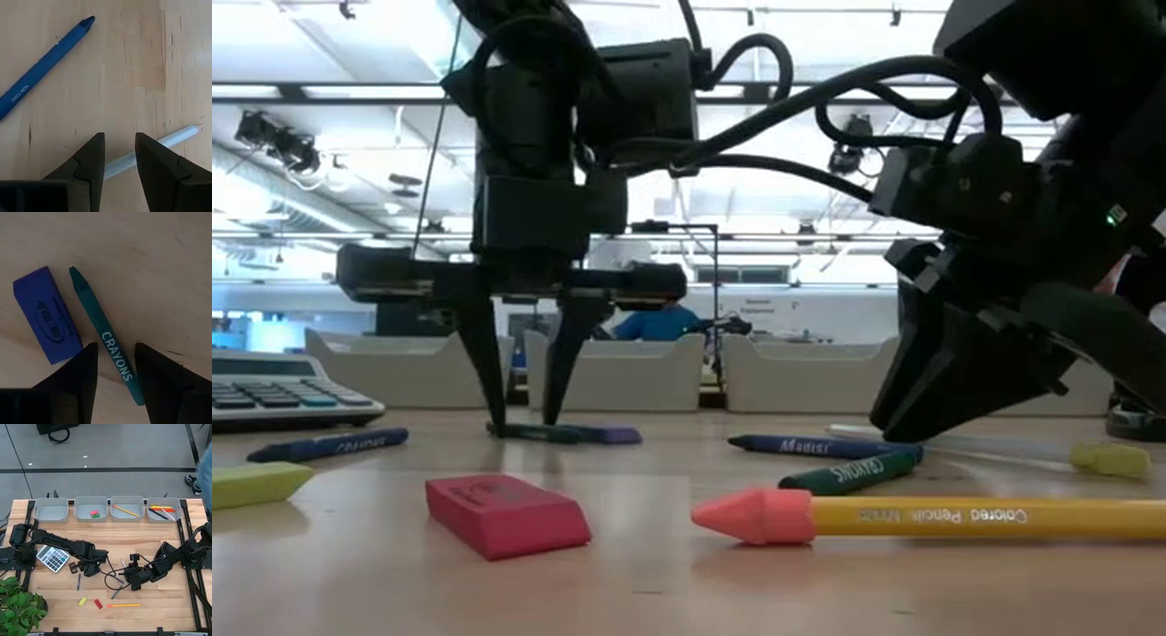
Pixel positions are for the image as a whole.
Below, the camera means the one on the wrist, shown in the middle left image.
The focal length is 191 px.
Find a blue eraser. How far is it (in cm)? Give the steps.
Pixel: (46, 324)
Endpoints: (30, 324), (66, 308)
Apparent size = √((66 - 30)² + (324 - 308)²) = 39 px
True size ≈ 2.2 cm
Depth = focal length · true size / apparent size = 191 · 2.2 / 39 = 10.8 cm
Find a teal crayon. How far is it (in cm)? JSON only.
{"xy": [108, 337], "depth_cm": 10.5}
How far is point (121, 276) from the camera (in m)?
0.101
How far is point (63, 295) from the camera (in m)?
0.105
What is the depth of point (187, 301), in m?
0.103
